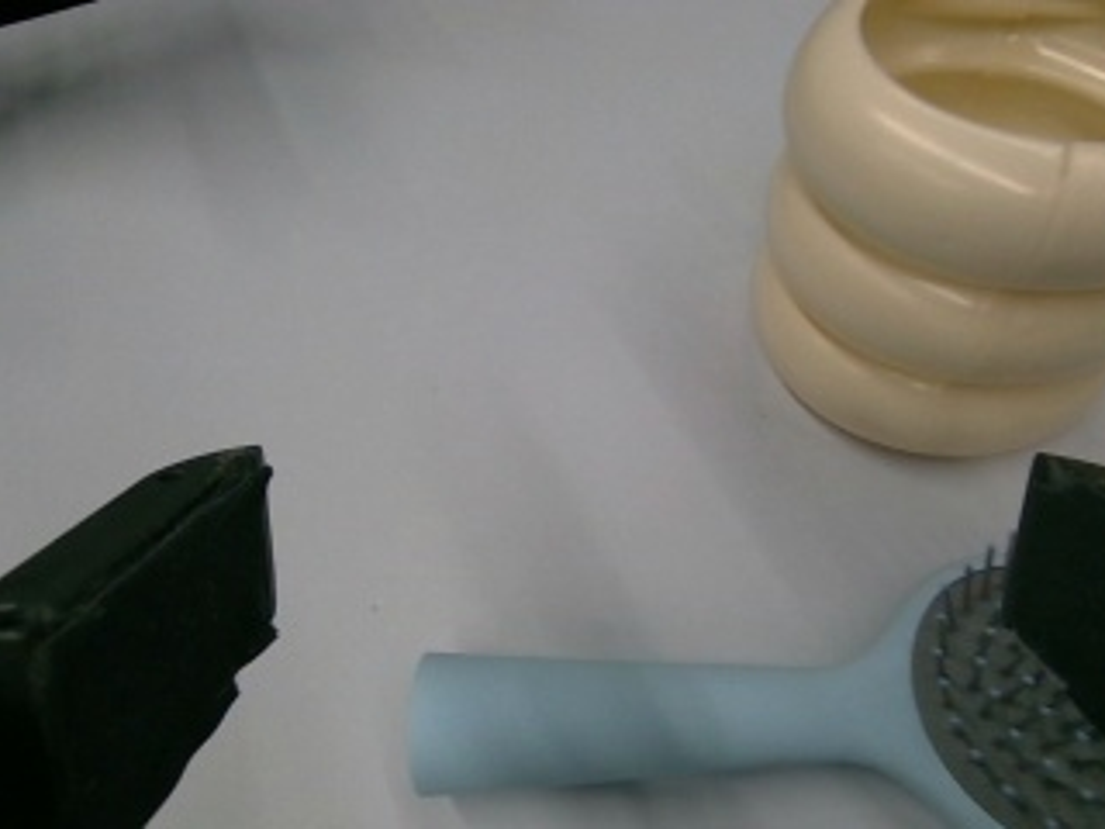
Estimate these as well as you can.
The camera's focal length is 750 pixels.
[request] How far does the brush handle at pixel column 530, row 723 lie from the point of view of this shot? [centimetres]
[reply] 16.7 cm
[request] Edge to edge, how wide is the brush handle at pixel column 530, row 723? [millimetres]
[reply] 24 mm
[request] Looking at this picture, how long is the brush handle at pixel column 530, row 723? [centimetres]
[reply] 10.2 cm
